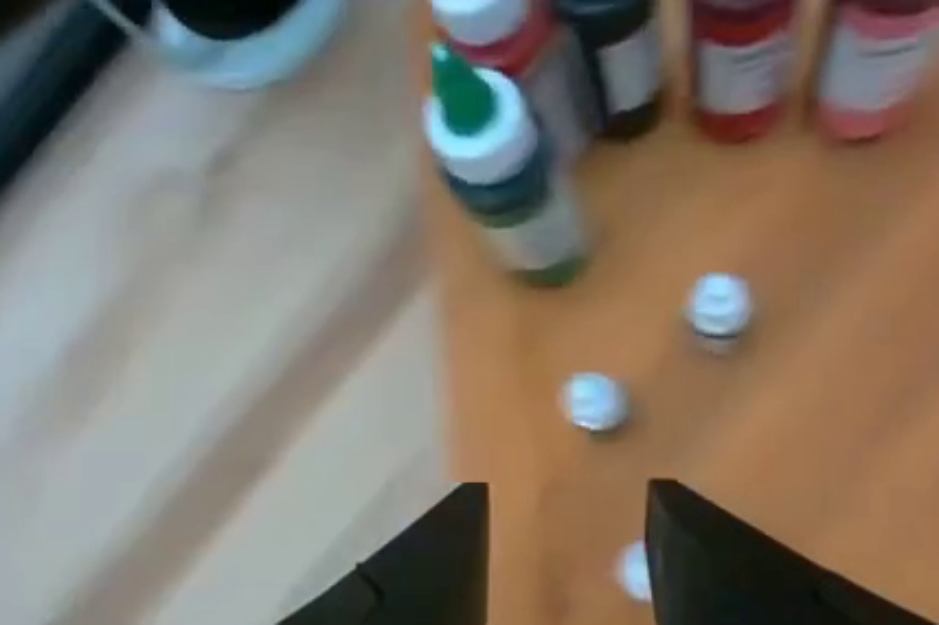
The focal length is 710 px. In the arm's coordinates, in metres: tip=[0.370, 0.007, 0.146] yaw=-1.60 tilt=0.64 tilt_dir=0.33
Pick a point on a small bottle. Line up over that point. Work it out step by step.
Small bottle: at (744, 42)
Spot straight below the gripper: (646, 549)
Gap right in the image ≈ 0.042 m
Gap up in the image ≈ 0.151 m
Image right, in the arm's axes = (cos(yaw), sin(yaw)) = (cos(-1.60), sin(-1.60)) = (-0.029, -1.000)
Image up, in the arm's axes = (-sin(yaw), cos(yaw)) = (1.000, -0.029)
Move = gap right × image right + gap up × image up = 0.042 × (-0.029, -1.000) + 0.151 × (1.000, -0.029) = (0.150, -0.046) m
New position = tip + move = (0.370, 0.007) + (0.150, -0.046) = (0.520, -0.039) m
Distance to move = √(0.150² + (-0.046)²) = 0.157 m
Lined up to begin with (within 0.02 m)? 0.157 ≥ 0.02, so no
